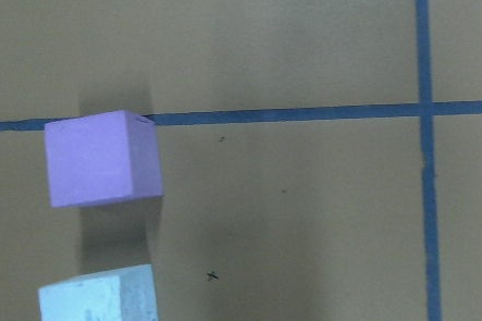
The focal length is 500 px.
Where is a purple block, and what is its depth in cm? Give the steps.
Pixel: (101, 155)
Endpoints: (48, 165), (157, 151)
Span in the image = sqrt((157 - 48)^2 + (165 - 151)^2) = 110 px
Actual span: about 7.9 cm
Depth = focal length * actual span / span in the image = 500 * 7.9 / 110 = 35.9 cm
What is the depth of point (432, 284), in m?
0.375
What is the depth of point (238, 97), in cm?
40.6
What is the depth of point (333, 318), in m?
0.379
